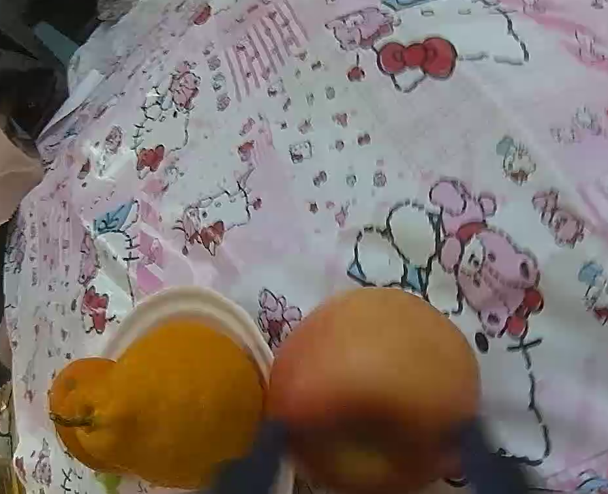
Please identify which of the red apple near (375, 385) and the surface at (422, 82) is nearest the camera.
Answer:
red apple near (375, 385)
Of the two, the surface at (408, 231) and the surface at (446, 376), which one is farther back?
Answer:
surface at (408, 231)
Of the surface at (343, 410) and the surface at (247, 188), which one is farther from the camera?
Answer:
surface at (247, 188)
